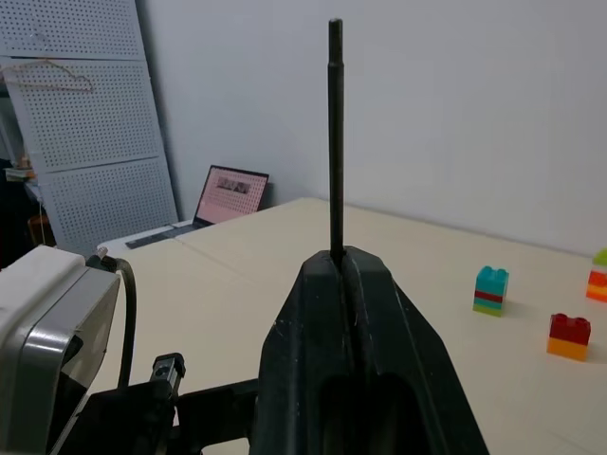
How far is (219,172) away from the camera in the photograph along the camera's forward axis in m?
1.23

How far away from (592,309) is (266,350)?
1.690 ft

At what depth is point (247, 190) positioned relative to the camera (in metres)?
1.11

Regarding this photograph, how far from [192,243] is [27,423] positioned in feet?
2.24

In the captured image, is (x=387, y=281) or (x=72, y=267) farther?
(x=72, y=267)

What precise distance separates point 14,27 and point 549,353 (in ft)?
5.12

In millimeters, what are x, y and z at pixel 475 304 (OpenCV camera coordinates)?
(207, 90, 444)

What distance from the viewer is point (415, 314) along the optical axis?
0.07 m

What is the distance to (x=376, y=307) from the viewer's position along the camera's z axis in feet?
0.23

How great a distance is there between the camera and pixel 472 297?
47.8 centimetres

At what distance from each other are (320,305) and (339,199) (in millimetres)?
30

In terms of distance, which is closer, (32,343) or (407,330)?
(407,330)

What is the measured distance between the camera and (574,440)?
0.28 metres

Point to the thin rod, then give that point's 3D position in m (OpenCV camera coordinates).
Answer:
[334, 142], at (0.007, -0.020, 0.086)

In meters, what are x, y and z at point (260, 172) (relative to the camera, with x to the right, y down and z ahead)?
(-0.125, -0.171, 1.098)

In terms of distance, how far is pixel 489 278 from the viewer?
1.416ft

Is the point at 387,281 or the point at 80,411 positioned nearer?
the point at 387,281

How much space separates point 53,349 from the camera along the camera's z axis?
94mm
